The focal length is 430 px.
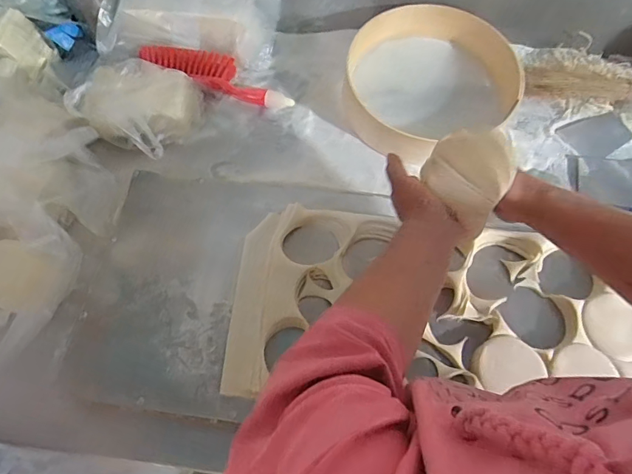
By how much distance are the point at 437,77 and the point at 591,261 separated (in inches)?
20.30

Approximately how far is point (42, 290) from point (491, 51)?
88.6cm

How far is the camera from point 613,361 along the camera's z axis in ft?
1.874

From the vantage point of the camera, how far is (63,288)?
1.958ft

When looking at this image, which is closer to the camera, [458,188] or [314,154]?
[458,188]

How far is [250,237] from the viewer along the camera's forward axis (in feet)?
2.143

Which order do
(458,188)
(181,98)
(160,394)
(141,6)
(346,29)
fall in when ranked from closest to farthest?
(458,188) → (160,394) → (181,98) → (141,6) → (346,29)

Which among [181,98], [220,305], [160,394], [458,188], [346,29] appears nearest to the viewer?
[458,188]

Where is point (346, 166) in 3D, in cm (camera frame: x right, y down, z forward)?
(5.3, -12.4, 75.8)

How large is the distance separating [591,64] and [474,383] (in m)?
0.678

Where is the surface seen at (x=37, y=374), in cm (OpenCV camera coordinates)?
(-35.8, 17.6, 55.1)

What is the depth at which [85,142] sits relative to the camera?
2.284ft

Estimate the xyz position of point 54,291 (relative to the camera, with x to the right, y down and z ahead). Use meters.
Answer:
(-0.363, 0.076, 0.592)

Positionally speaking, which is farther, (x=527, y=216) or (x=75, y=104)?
(x=75, y=104)

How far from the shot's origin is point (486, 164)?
0.450 meters

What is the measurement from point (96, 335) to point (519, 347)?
578 millimetres

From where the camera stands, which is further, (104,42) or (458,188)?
(104,42)

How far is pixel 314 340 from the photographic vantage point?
324 millimetres

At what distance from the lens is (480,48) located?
0.847 metres

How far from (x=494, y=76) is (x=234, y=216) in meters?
0.594

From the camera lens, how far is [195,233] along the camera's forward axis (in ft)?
2.179

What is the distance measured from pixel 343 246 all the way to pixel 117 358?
0.347 m

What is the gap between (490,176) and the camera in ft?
1.487
